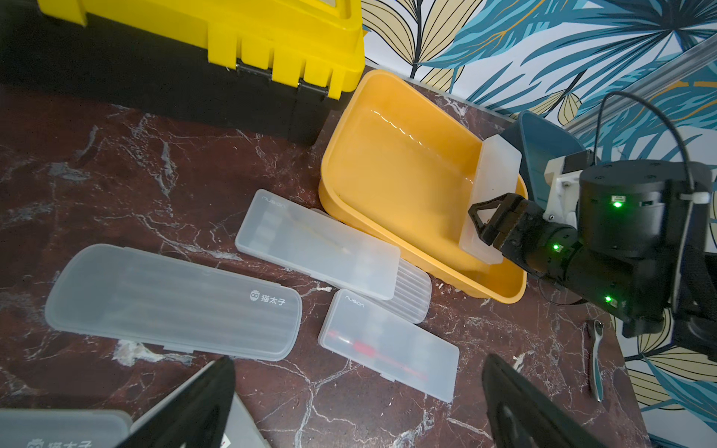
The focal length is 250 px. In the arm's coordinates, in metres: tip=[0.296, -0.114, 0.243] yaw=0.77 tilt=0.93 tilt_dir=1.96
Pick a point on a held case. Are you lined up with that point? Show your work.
Held case: pixel (494, 170)
Spot straight below the gripper: (270, 341)
Error right in the picture ≈ 0.311 m
Error up in the picture ≈ 0.235 m
Picture right, in the arm's axes = (cos(yaw), sin(yaw)) = (cos(0.77), sin(0.77)) = (0.718, 0.696)
Picture up, in the arm's axes = (-sin(yaw), cos(yaw)) = (-0.696, 0.718)
Move = error right × picture right + error up × picture up = 0.311 × (0.718, 0.696) + 0.235 × (-0.696, 0.718) = (0.060, 0.385) m
Target = tip + move = (0.296, -0.114) + (0.060, 0.385) = (0.356, 0.271) m
Distance to move = √(0.060² + 0.385²) = 0.390 m
Lined up (within 0.02 m)? 0.390 ≥ 0.02, so no
